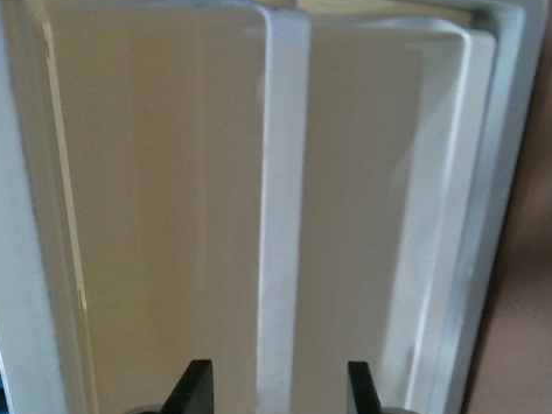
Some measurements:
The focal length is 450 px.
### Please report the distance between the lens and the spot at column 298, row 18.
11.1 cm.

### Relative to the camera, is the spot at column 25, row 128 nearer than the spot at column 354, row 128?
Yes.

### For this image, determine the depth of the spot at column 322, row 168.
21.3 cm.

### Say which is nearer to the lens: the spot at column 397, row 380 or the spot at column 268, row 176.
The spot at column 268, row 176.

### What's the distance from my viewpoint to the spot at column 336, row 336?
22.4 cm.

